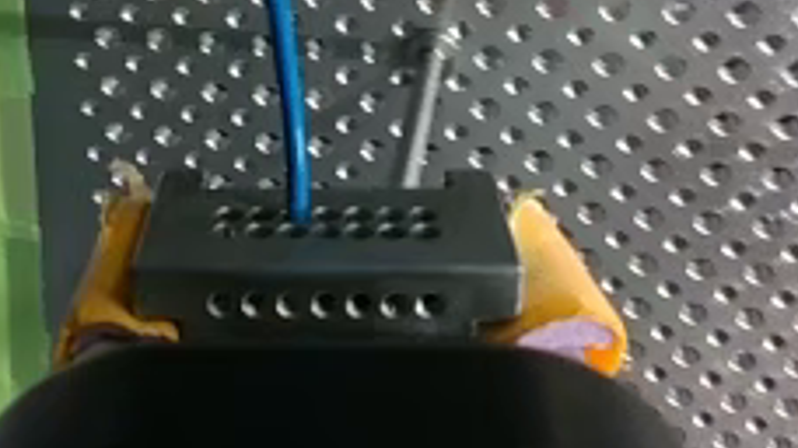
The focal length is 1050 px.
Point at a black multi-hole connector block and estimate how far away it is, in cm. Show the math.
Location: (400, 267)
Opposite edges: (138, 257), (516, 257)
Apparent size = 516 - 138 = 378 px
Physical size ≈ 4.0 cm
Depth = focal length * physical size / apparent size = 1050 * 4.0 / 378 = 11.1 cm
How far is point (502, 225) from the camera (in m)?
0.117
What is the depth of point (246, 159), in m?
0.405
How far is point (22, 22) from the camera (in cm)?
39.4
